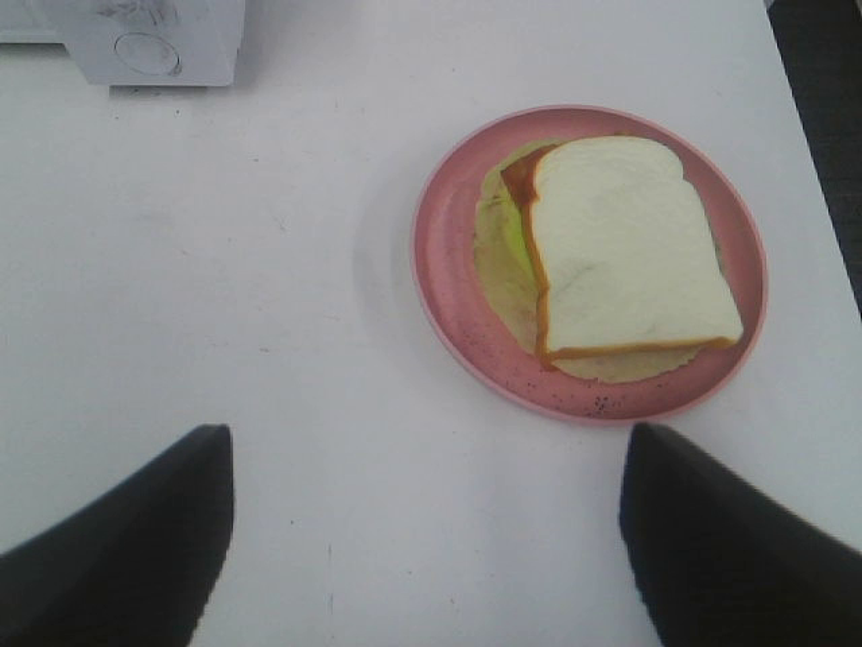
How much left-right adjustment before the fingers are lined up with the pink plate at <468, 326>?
right: 1.1 inches
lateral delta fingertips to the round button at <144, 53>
left: 6.5 inches
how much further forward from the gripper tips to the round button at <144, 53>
about 13.2 inches
